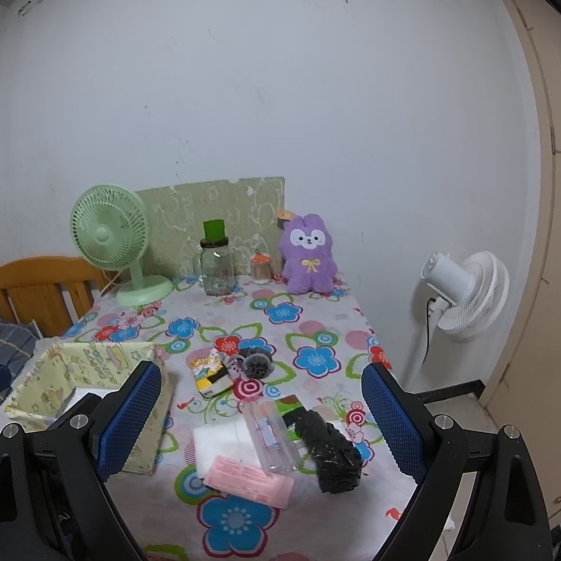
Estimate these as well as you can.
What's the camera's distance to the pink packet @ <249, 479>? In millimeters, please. 240
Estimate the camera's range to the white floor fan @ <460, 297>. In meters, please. 0.614
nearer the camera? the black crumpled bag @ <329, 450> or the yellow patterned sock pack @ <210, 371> black crumpled bag
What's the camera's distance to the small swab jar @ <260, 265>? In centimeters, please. 71.5
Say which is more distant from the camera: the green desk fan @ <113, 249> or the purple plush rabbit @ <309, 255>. purple plush rabbit
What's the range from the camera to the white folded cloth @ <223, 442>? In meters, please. 0.283
